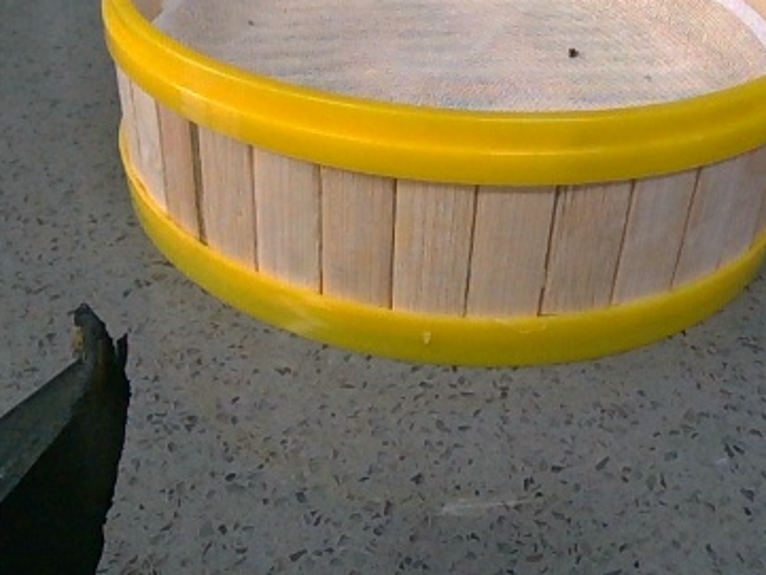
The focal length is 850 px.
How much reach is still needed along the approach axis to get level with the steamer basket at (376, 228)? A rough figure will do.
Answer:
~86 millimeters.
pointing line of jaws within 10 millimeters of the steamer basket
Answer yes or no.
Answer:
No.
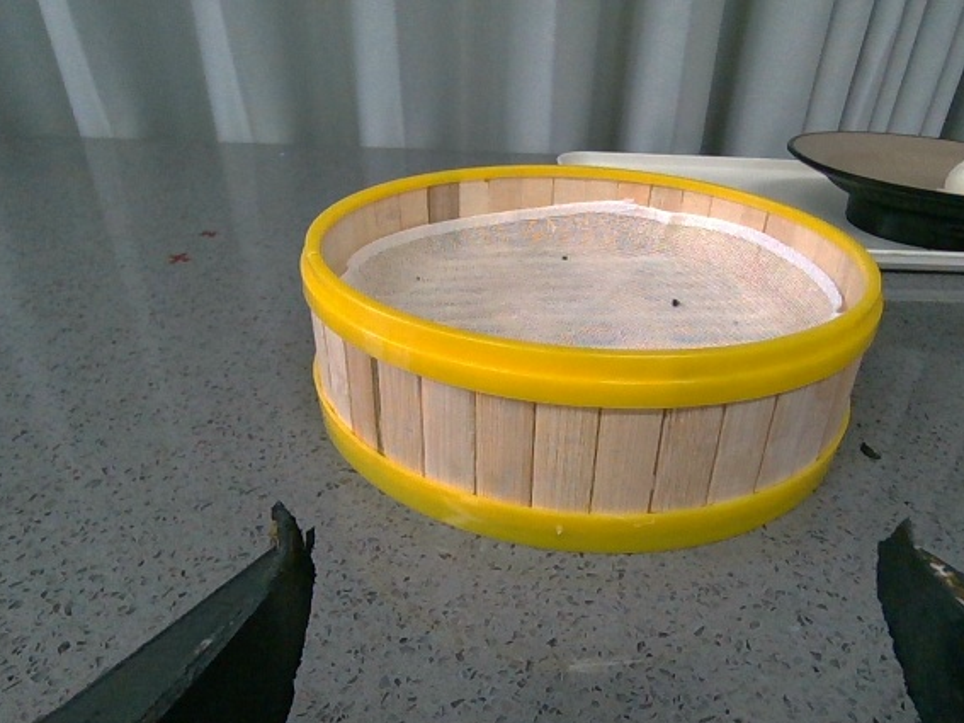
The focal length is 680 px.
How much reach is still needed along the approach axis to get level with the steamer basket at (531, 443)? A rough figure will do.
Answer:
~86 millimeters.
